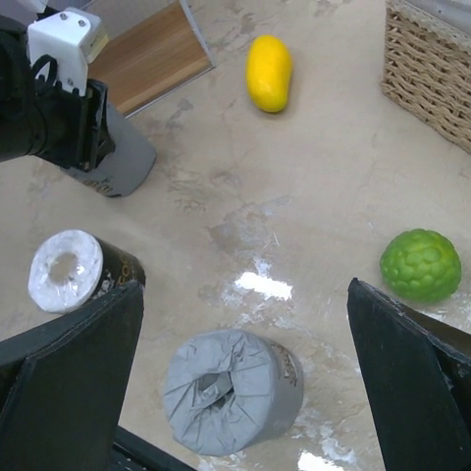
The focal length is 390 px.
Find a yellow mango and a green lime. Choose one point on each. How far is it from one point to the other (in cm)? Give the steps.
Yellow mango: pixel (269, 64), depth ≈ 52.0 cm
Green lime: pixel (421, 267), depth ≈ 35.6 cm
Difference in the image plane ≈ 29.5 cm
Depth difference = 52.0 - 35.6 = 16.4 cm
Total distance = sqrt(difference in the image plane^2 + depth difference^2) = sqrt(29.5^2 + 16.4^2) = 33.8 cm
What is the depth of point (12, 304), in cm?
58.6
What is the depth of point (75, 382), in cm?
9.2
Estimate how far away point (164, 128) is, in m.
0.611
